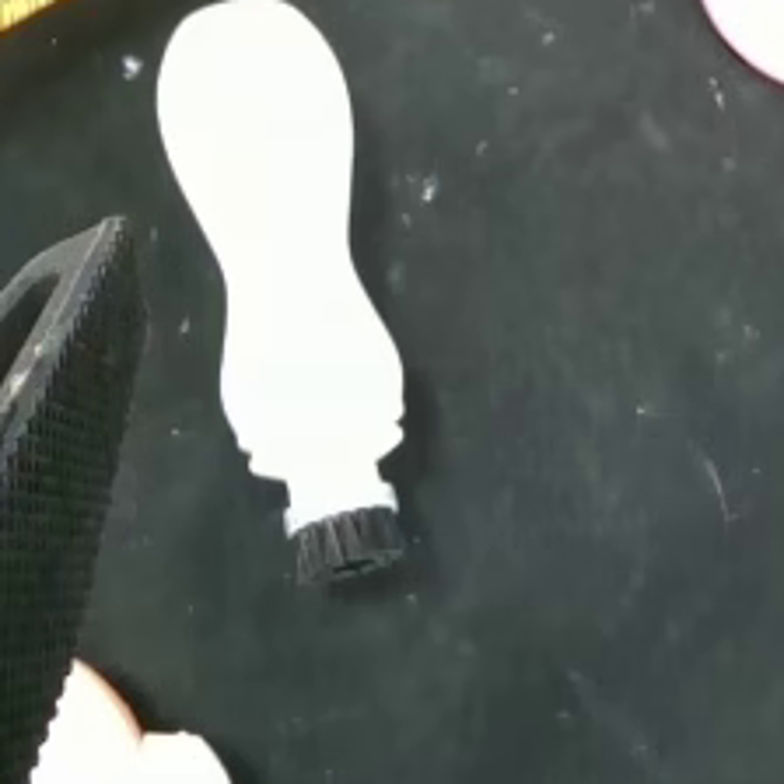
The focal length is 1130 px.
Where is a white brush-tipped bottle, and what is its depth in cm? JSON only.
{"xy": [253, 96], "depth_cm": 28.8}
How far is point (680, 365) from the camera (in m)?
0.315
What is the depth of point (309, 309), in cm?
27.3
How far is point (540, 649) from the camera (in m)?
0.280
